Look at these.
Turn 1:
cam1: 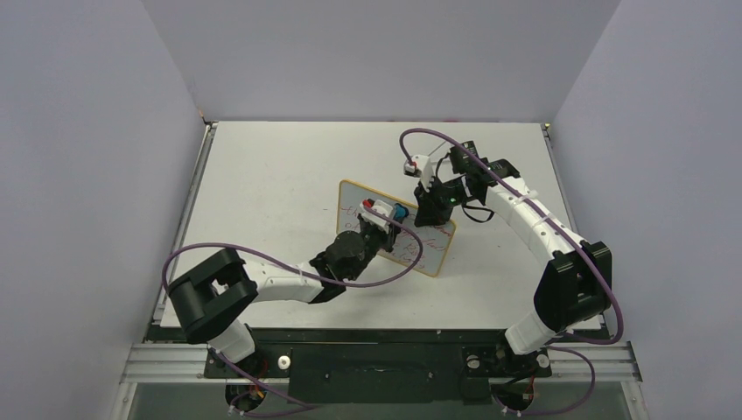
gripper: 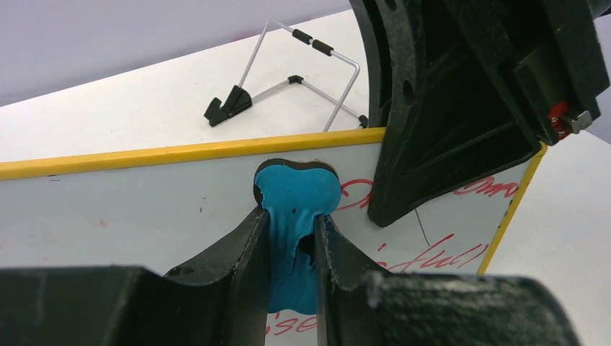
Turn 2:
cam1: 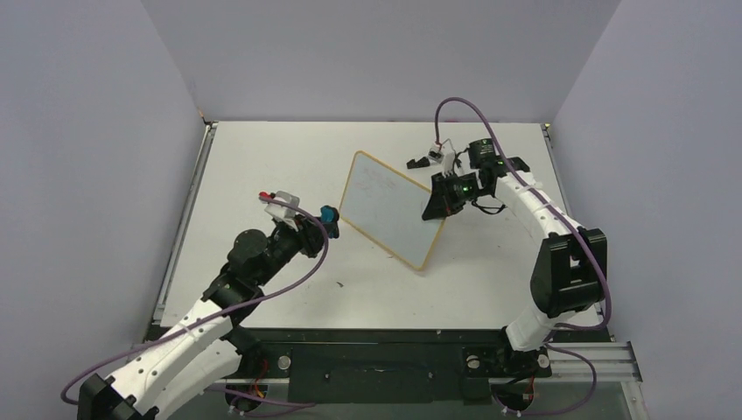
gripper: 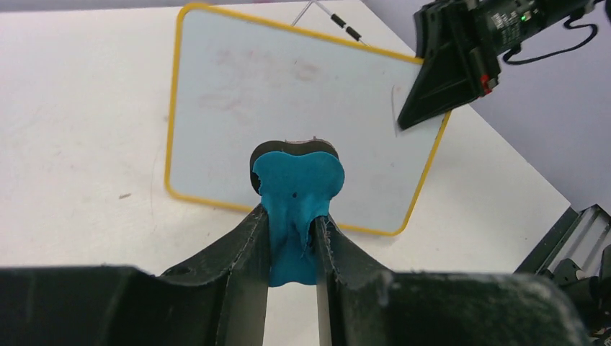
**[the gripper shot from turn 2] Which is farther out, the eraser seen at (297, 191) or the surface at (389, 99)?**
surface at (389, 99)

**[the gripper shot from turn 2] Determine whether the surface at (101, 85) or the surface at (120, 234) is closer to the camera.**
surface at (120, 234)

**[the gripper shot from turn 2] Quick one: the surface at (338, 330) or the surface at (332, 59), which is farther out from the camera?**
surface at (332, 59)

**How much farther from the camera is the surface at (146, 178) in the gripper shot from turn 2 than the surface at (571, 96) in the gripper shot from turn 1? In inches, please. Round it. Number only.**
10

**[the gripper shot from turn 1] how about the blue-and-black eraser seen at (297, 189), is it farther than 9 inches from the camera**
No.

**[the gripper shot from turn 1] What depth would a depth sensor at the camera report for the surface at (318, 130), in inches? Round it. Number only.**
17

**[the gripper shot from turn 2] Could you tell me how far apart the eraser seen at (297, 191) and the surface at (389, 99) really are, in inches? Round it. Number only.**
10

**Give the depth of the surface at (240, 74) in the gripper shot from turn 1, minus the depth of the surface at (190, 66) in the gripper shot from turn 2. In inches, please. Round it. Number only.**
8

